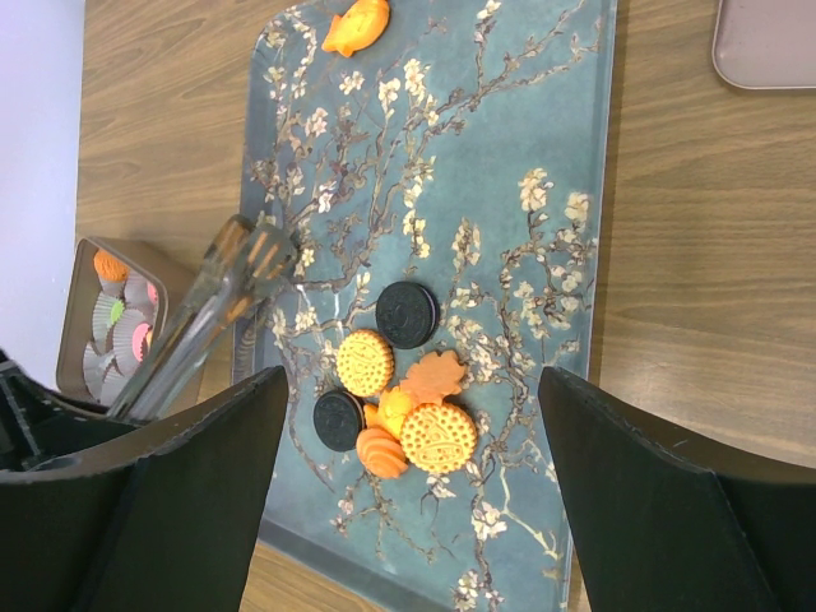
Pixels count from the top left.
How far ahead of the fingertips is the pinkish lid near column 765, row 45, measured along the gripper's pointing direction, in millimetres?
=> Ignoring sideways offset, the pinkish lid near column 765, row 45 is ahead of the fingertips along the tool axis by 166 mm.
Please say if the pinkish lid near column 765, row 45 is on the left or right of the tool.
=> The side of the gripper that the pinkish lid near column 765, row 45 is on is the right.
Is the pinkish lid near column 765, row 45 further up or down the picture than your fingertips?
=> In the picture, the pinkish lid near column 765, row 45 appears further up.
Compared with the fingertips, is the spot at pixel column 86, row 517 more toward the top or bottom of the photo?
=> The spot at pixel column 86, row 517 is closer to the bottom edge than the fingertips.
